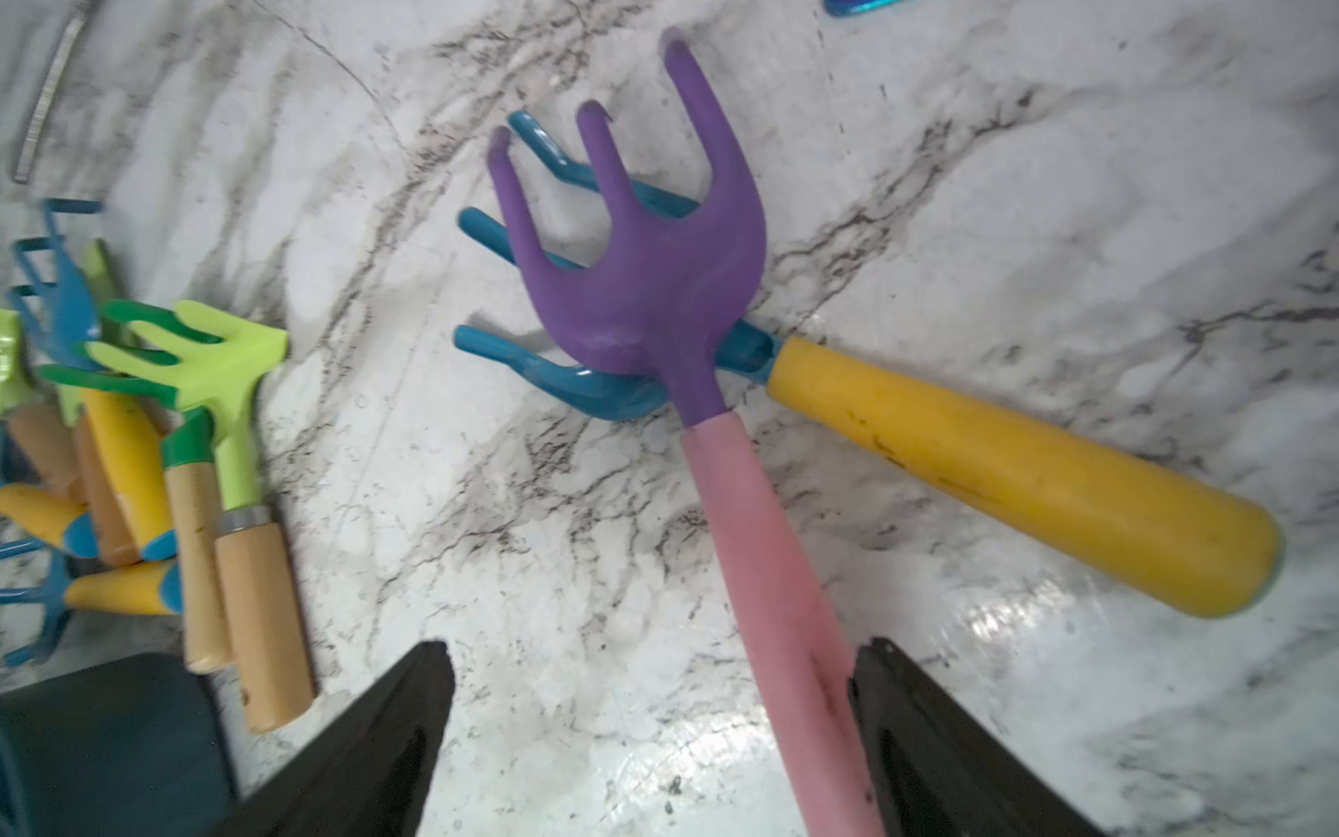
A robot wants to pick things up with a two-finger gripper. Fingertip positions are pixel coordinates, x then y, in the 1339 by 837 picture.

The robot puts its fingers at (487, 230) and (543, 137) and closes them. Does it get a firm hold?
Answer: No

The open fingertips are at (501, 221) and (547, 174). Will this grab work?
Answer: Yes

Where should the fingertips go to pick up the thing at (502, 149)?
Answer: [[490, 234], [557, 158]]

